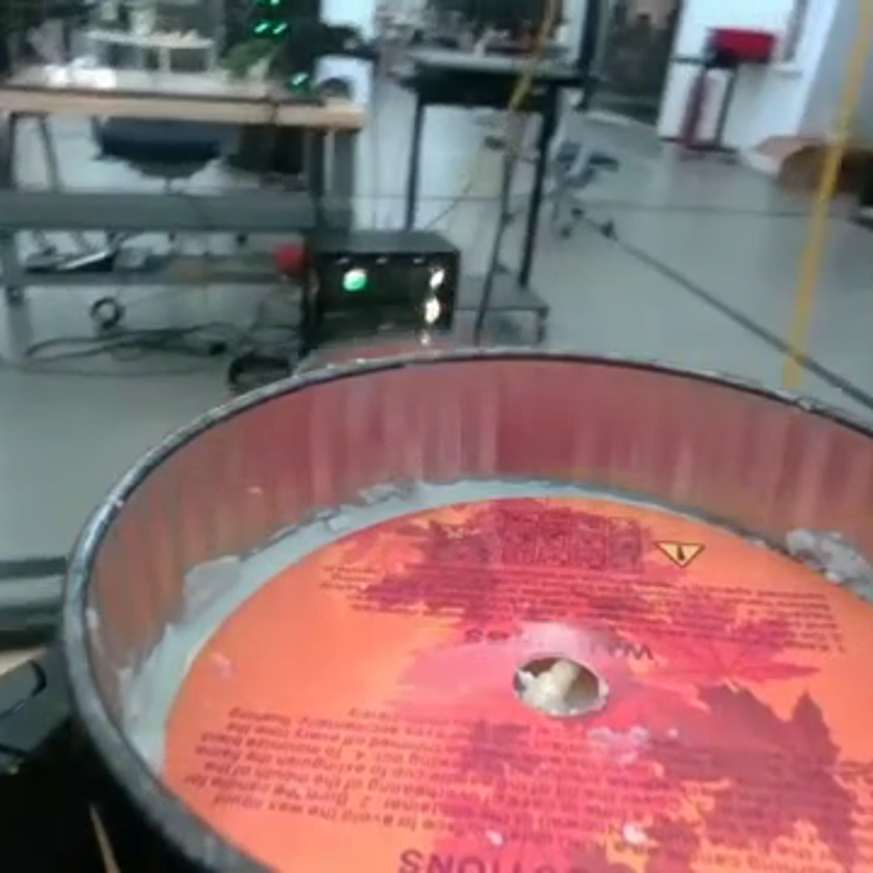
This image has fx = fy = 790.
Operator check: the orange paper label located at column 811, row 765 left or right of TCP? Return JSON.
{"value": "right"}
